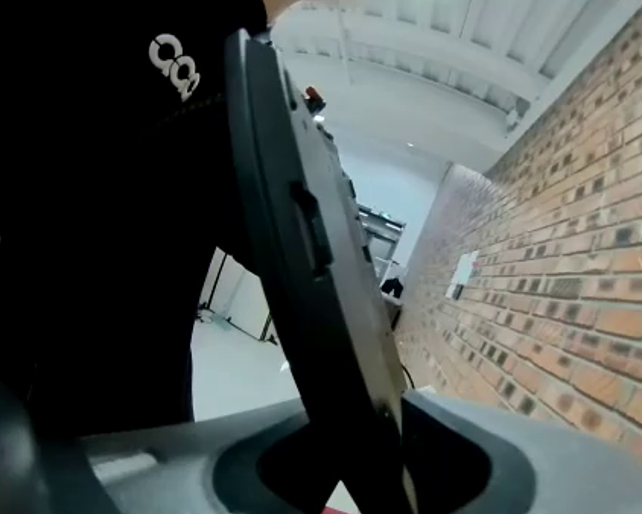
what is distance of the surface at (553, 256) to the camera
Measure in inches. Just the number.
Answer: 17.8
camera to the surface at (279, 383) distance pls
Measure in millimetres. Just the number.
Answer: 2158
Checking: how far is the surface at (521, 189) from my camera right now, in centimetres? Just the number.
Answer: 81.6
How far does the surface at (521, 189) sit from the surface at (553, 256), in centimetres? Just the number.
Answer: 55.8
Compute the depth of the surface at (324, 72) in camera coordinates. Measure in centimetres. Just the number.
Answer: 180.2
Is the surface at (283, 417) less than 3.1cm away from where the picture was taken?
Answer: No.
